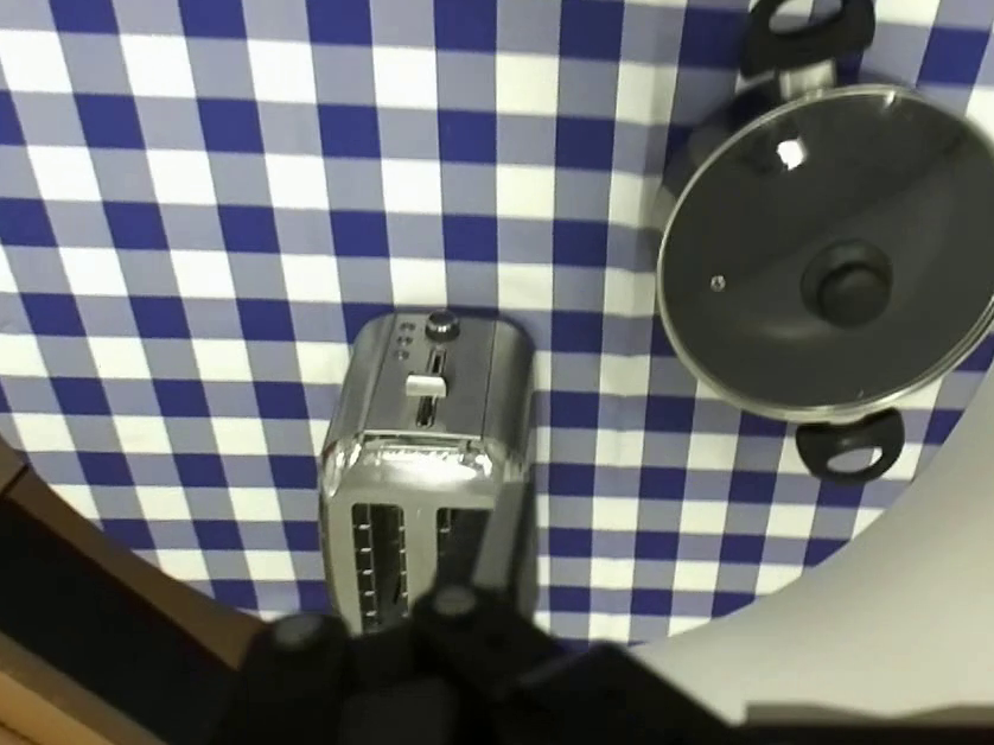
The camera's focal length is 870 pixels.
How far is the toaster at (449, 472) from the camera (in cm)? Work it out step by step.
True span ≈ 14.3 cm
Endpoints: (319, 470), (529, 474)
Span in the image = √((529 - 319)² + (474 - 470)²) = 210 px
Distance from the camera = focal length · true span / span in the image = 870 · 14.3 / 210 = 59.2 cm
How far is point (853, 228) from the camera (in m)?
0.560
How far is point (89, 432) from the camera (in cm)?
78.5
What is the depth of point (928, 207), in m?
0.559
